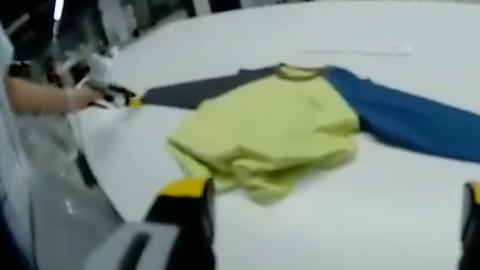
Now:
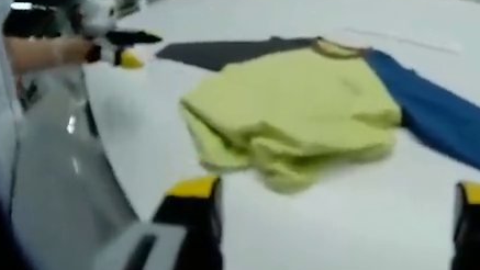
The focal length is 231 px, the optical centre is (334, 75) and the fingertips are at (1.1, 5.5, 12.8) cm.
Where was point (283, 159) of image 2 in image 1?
[260, 175]
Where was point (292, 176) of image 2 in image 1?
[270, 188]
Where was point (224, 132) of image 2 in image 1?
[208, 160]
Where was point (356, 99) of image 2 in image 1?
[318, 114]
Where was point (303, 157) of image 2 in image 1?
[276, 170]
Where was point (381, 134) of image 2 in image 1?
[343, 141]
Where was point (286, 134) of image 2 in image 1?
[259, 153]
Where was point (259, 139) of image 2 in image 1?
[238, 161]
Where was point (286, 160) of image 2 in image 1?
[263, 175]
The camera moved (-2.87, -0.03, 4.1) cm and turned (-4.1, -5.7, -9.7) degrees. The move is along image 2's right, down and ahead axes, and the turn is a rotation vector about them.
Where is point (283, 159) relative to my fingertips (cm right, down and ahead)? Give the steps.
In image 1: (260, 175)
Lens distortion: too large to triangulate
Depth ≈ 23.1 cm
Right of the camera ≈ -5.5 cm
Down from the camera ≈ 8.9 cm
From the fingertips = (right, down, depth) - fingertips = (-5.5, 8.9, 23.1) - (1.1, 5.5, 12.8) = (-6.6, 3.4, 10.3) cm
Between the fingers? no
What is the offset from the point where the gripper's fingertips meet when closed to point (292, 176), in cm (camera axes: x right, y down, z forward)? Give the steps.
In image 1: (270, 188)
Lens distortion: too large to triangulate
Depth ≈ 22.5 cm
Right of the camera ≈ -4.4 cm
Down from the camera ≈ 10.6 cm
From the fingertips = (right, down, depth) - fingertips = (-4.4, 10.6, 22.5) - (1.1, 5.5, 12.8) = (-5.5, 5.1, 9.7) cm
Between the fingers? no
